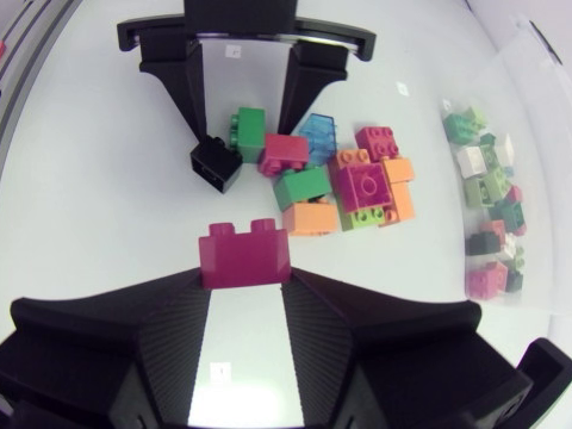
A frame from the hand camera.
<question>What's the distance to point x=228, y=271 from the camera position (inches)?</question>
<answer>3.4</answer>
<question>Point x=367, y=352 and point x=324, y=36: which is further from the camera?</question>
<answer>point x=324, y=36</answer>
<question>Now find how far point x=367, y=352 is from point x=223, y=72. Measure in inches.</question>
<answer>9.7</answer>
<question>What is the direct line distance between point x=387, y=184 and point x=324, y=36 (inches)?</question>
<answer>4.8</answer>
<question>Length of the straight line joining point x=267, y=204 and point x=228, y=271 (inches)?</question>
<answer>4.8</answer>
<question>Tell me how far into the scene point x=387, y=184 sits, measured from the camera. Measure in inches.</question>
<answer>8.2</answer>
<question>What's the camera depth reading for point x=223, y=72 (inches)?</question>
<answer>8.7</answer>
